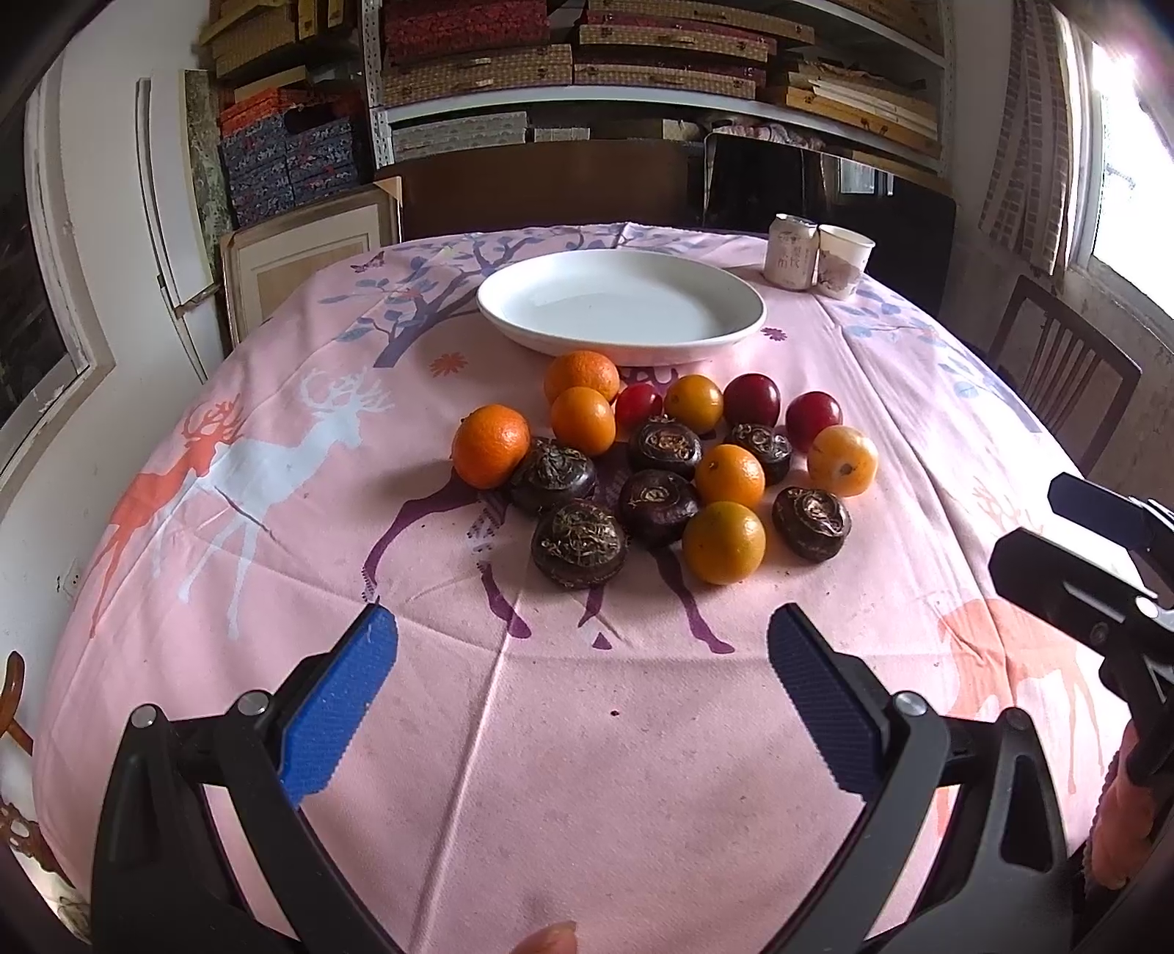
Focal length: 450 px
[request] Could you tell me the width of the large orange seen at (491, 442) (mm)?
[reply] 36 mm
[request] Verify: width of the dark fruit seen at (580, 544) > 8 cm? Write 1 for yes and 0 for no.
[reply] 0
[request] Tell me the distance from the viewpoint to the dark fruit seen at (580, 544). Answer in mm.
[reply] 192 mm
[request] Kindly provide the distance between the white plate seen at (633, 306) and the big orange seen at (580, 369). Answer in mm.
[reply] 188 mm
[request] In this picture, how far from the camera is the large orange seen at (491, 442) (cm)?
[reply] 22.1 cm
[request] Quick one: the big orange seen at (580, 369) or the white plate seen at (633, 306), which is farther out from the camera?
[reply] The white plate
